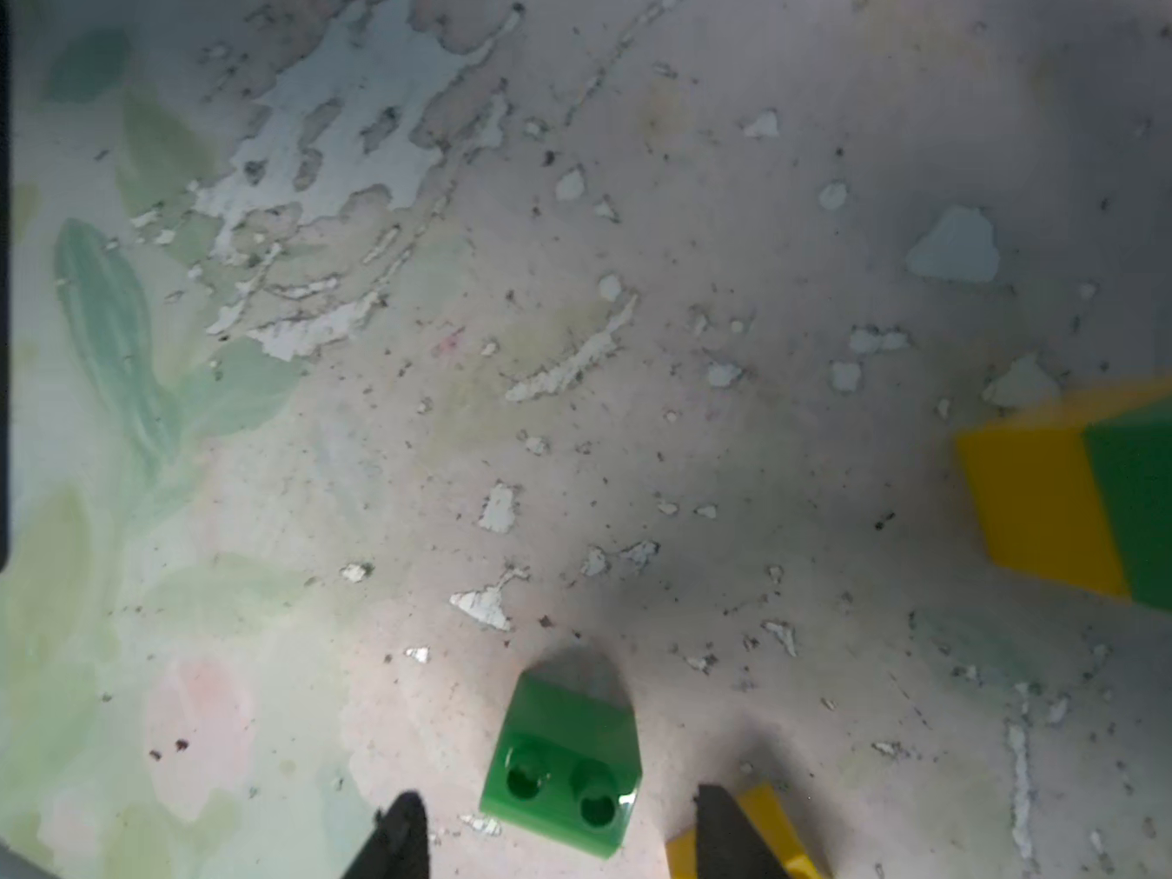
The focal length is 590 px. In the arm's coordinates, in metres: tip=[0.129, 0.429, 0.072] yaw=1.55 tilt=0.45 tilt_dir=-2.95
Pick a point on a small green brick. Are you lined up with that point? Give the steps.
Small green brick: pixel (562, 774)
Spot straight below the gripper: (568, 721)
Error right in the image ~ -0.001 m
Error up in the image ~ -0.008 m
Image right, in the arm's axes = (cos(yaw), sin(yaw)) = (cos(1.55), sin(1.55)) = (0.021, 1.000)
Image up, in the arm's axes = (-sin(yaw), cos(yaw)) = (-1.000, 0.021)
Move = error right * image right + error up * image up = -0.001 * (0.021, 1.000) + (-0.008) * (-1.000, 0.021) = (0.008, -0.001) m
Goal = tip + move = (0.129, 0.429) + (0.008, -0.001) = (0.137, 0.428) m
Distance to move = sqrt(0.008**2 + (-0.001)**2) = 0.008 m
Lined up (within 0.02 m)? 0.008 < 0.02, so yes
